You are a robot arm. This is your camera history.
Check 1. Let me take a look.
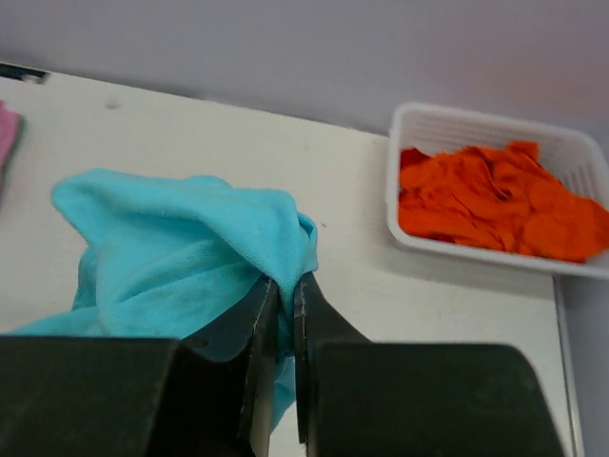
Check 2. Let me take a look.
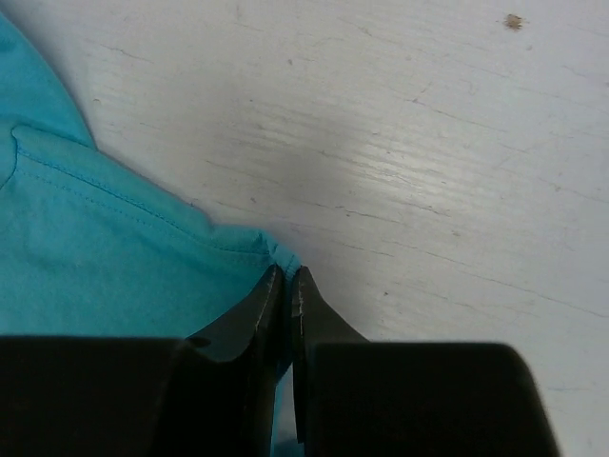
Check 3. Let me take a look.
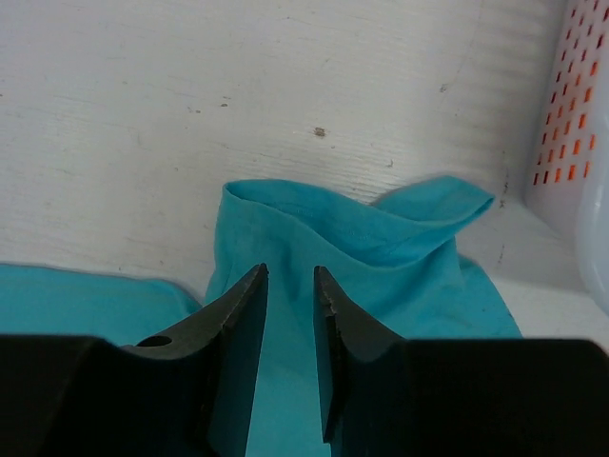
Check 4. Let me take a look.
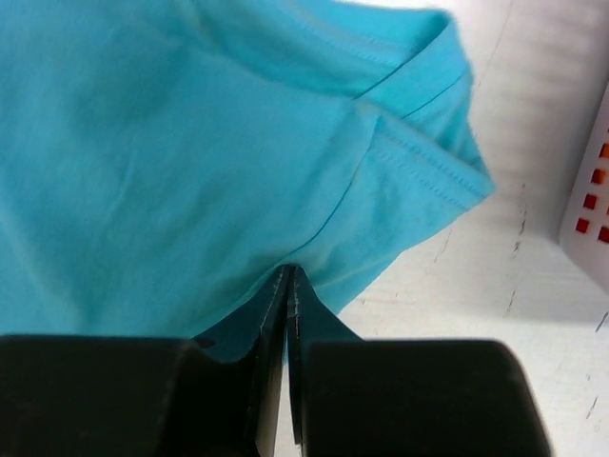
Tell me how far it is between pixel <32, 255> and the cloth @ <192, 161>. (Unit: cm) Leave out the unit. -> 6.9
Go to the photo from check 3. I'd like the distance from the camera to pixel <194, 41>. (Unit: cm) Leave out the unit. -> 20.3
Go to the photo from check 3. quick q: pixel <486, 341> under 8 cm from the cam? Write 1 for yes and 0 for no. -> 1
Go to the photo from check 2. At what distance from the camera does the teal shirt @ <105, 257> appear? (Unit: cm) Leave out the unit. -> 15.4
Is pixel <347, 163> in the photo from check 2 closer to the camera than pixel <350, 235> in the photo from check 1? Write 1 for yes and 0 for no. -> 1
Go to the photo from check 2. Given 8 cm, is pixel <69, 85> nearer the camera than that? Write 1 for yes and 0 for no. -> 0
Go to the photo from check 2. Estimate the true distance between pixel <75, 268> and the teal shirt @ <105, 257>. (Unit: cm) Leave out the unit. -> 1.4
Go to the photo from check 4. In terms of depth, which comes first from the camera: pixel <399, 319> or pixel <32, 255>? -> pixel <32, 255>
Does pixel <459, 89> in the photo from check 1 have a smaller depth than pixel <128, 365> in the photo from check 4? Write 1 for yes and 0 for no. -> 0
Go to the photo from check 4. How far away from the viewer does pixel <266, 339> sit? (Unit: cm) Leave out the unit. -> 7.9
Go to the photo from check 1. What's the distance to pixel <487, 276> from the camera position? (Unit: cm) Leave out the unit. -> 60.3
